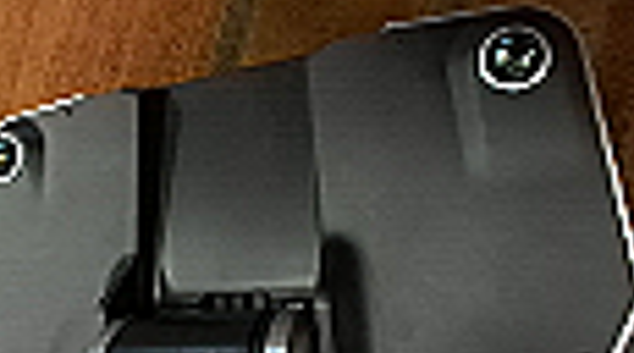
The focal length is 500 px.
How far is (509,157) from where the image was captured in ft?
1.35

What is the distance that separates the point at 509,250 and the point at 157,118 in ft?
1.20

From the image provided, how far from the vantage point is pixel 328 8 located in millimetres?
752

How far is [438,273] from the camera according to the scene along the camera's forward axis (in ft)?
1.35

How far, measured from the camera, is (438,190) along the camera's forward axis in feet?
1.38

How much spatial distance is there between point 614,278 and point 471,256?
101mm

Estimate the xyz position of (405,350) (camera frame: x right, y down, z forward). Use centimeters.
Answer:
(6.9, 13.8, 40.4)

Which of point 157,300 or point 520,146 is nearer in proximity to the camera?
point 520,146

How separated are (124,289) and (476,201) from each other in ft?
1.12

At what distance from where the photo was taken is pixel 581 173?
1.307 ft

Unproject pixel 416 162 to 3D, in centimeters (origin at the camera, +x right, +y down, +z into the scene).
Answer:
(8.4, -1.2, 42.9)

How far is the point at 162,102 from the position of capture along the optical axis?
53.0 centimetres

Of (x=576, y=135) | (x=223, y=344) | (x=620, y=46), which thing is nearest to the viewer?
(x=223, y=344)

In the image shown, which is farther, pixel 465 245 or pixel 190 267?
pixel 190 267

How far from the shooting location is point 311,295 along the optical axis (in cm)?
44.2

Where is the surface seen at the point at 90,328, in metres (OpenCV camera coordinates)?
(-0.228, 0.153, 0.495)

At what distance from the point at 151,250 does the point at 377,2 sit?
0.48 metres

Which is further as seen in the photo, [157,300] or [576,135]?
[157,300]

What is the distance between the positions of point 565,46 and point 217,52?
538 mm

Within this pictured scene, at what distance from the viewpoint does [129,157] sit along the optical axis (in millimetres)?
504

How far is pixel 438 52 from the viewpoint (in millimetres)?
435

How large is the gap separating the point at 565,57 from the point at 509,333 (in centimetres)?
22.1

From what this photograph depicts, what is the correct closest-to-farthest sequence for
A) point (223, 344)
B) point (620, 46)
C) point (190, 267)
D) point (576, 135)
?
point (223, 344) < point (576, 135) < point (190, 267) < point (620, 46)
